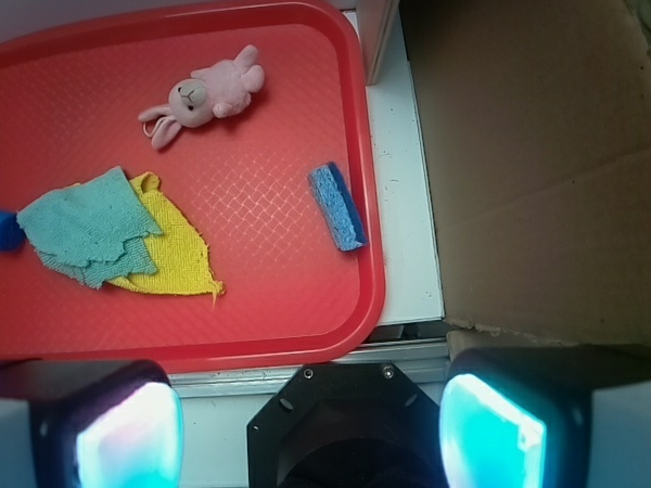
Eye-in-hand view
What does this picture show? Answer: It shows a view from above of a red tray with a few soft items on it, seen past the glowing fingers of a gripper.
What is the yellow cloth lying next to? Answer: It is lying partly under the teal cloth.
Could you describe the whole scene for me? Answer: A red tray holds a small pink plush bunny, a blue sponge, and a teal cloth and a yellow cloth bunched together, with a bit of something blue at the left edge. Brown cardboard stands to the right of the tray over a white surface. Along the bottom are dark gripper parts with two brightly glowing pads.
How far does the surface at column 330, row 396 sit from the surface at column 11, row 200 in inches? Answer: 13.5 inches
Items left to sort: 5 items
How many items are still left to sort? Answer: There are 5 items left to sort.
